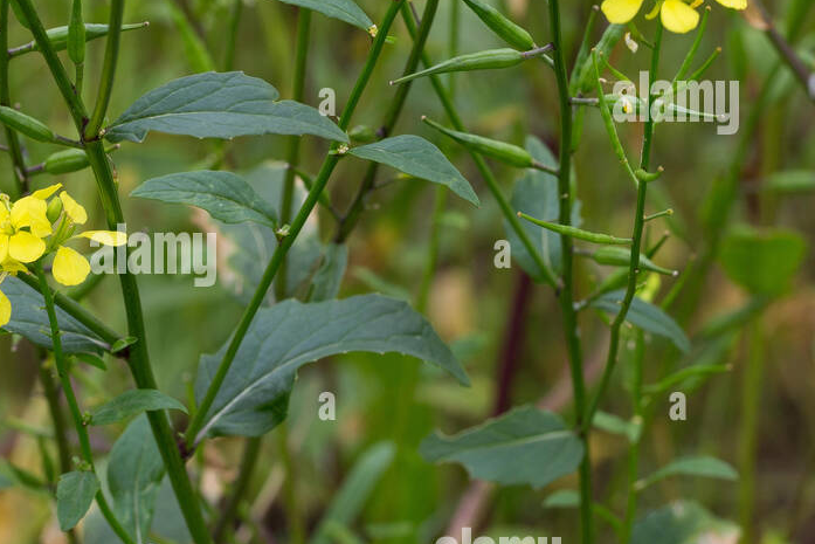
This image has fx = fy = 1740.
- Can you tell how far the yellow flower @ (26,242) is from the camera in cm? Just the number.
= 36.9
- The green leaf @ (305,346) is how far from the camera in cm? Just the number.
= 42.4
